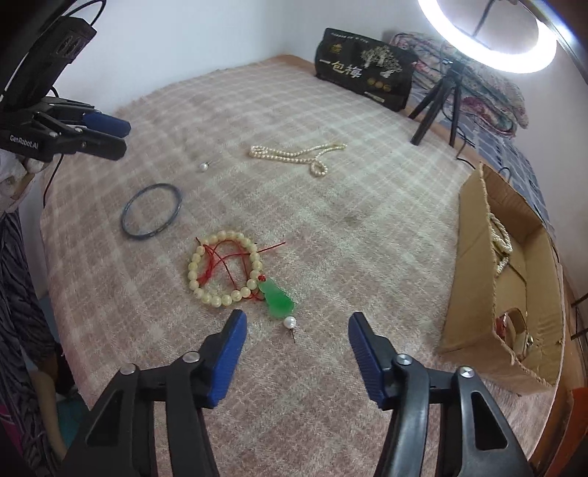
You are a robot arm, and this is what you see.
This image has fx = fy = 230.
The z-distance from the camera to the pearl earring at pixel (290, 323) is 0.149 metres.
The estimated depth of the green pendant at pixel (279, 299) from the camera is 0.159 metres.
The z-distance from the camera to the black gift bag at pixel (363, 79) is 0.368 metres.
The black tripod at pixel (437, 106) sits 0.274 metres from the camera.
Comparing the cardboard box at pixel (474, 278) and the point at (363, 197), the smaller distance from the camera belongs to the cardboard box at pixel (474, 278).
